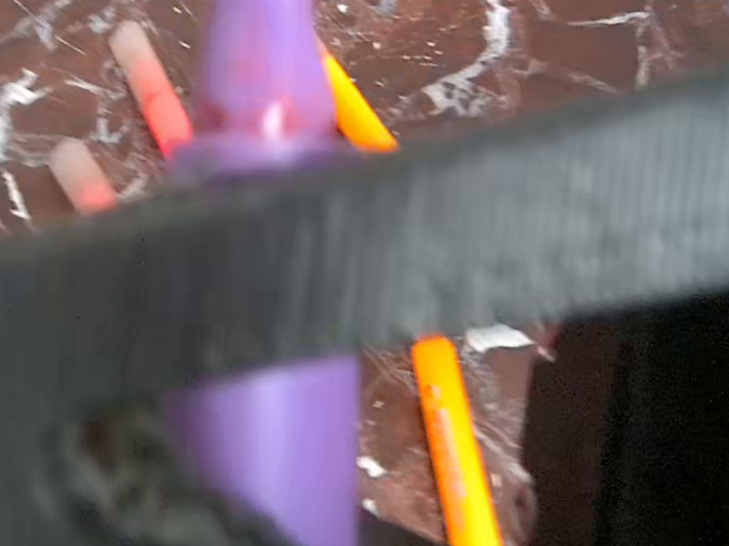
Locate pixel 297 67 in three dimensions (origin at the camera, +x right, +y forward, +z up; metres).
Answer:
(-0.009, 0.086, 0.025)

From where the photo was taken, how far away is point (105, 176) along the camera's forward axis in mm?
252

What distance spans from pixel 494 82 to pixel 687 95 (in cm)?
31.7

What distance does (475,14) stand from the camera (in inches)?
14.14

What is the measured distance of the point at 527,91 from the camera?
1.148ft

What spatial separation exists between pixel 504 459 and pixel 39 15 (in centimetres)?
24.8

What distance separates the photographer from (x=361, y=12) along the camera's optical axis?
0.332 meters

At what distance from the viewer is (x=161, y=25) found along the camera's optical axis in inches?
11.29

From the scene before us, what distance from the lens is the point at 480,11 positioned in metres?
0.361

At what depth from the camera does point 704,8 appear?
0.430 m

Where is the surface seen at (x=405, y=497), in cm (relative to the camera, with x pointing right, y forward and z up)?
(1.2, 25.3, -7.0)

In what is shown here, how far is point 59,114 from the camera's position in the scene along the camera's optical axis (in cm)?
25.5

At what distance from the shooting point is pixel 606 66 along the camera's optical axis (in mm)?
378

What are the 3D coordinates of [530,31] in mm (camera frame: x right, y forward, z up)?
(85, 368, 120)
